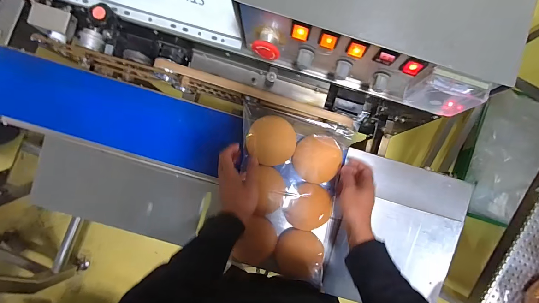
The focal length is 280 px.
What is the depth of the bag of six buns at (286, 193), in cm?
57.6
